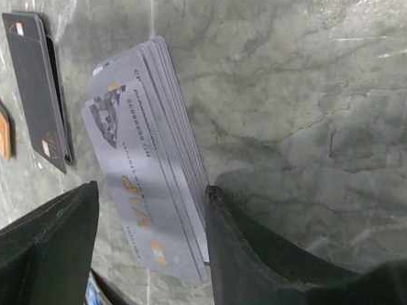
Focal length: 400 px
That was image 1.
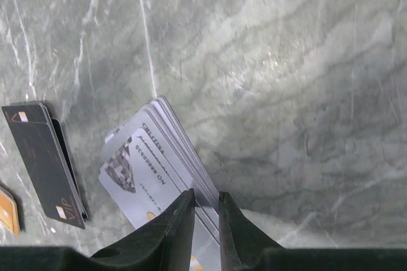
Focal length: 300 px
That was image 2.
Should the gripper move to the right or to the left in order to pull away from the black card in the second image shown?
Right
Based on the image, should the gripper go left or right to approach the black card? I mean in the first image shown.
Left
